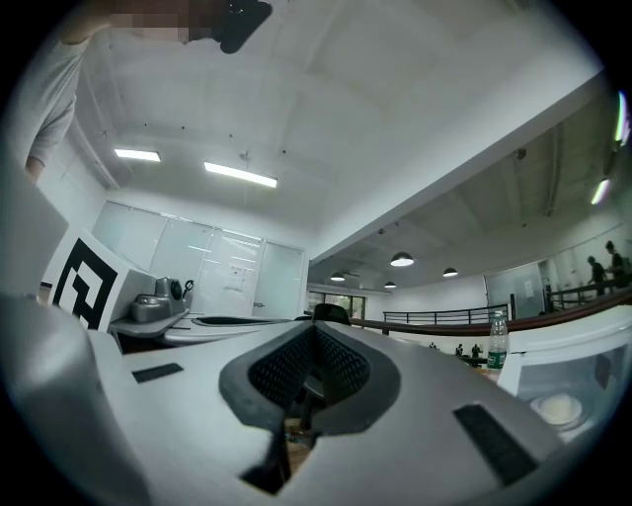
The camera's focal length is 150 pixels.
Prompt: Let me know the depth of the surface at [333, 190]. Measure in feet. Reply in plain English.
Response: 10.2 feet from the camera.

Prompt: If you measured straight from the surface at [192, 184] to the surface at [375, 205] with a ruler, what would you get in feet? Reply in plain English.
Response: Best guess: 13.9 feet.

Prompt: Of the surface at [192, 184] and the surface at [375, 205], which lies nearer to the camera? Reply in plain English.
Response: Closer: the surface at [375, 205]

